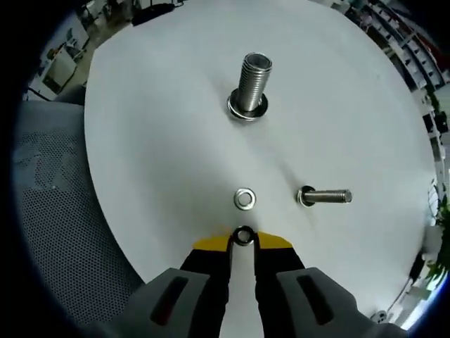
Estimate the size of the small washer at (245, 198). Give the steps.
Physical size ≈ 1.9 cm
Edge pixels: (245, 188), (245, 210)
Apparent size = 210 - 188 = 22 px
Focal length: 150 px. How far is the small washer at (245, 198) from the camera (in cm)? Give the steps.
Depth = focal length × physical size / apparent size = 150 × 1.9 / 22 = 13.0 cm
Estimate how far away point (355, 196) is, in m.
0.140
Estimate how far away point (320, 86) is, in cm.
15.8
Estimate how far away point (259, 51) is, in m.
0.159
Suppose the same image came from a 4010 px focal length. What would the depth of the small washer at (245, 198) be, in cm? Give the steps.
Depth = focal length × physical size / apparent size = 4010 × 1.9 / 22 = 346.3 cm
